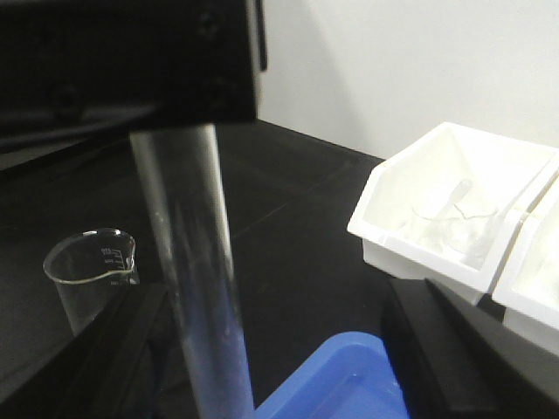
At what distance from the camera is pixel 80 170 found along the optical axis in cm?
78.8

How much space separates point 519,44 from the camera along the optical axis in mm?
564

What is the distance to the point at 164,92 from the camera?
6.5cm

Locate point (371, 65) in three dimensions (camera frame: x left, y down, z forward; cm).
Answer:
(-15.3, -21.6, 71.9)

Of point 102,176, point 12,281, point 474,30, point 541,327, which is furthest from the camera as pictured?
point 102,176

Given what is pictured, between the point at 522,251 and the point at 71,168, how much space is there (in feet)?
2.392

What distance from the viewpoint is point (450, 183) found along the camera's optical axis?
0.605m

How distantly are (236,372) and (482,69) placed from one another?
0.613 metres

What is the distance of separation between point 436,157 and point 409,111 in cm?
15.0

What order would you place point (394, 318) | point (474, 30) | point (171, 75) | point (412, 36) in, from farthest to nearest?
point (412, 36), point (474, 30), point (394, 318), point (171, 75)

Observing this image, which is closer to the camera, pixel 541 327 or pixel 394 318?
pixel 394 318

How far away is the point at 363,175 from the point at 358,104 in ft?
0.423

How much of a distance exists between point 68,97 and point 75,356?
0.049 m

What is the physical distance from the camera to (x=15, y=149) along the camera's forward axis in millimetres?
65

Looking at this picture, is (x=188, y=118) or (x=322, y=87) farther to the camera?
(x=322, y=87)

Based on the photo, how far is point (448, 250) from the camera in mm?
540

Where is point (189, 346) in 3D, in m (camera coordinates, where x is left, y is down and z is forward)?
(0.023, 0.038, 0.110)

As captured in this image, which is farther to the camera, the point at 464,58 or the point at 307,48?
the point at 307,48

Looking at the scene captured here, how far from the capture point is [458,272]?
16.69 inches

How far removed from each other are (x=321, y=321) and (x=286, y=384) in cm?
11.5

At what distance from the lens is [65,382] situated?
0.074 metres

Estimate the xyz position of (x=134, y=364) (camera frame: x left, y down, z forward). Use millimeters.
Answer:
(27, 32, 81)

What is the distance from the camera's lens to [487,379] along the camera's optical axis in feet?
0.252
